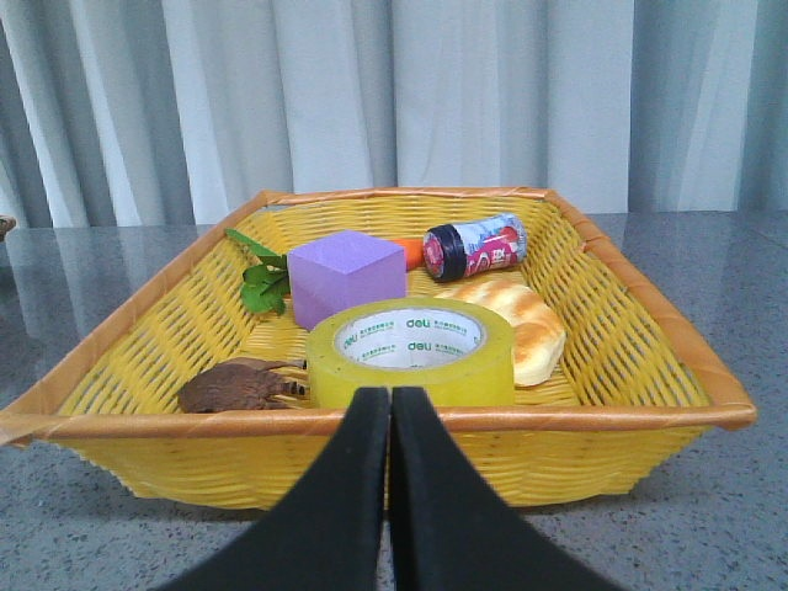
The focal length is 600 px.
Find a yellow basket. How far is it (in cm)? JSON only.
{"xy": [638, 387], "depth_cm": 29.1}
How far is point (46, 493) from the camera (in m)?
0.297
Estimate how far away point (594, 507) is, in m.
0.273
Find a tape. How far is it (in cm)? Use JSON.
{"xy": [447, 347], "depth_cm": 35.4}
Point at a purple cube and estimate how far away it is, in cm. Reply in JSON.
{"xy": [346, 270], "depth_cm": 39.4}
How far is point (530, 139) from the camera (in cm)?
70.6
